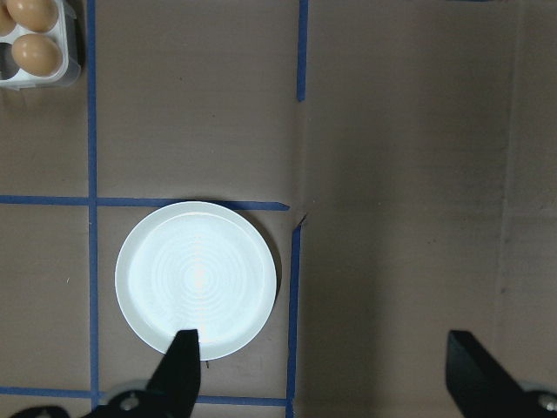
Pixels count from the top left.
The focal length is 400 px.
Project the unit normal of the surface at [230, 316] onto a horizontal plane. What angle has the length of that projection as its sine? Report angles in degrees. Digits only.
2
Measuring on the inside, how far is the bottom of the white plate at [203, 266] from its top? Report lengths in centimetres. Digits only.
1
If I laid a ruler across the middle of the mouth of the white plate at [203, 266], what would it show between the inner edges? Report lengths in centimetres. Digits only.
17
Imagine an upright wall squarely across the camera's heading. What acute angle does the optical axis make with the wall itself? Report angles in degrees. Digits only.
5
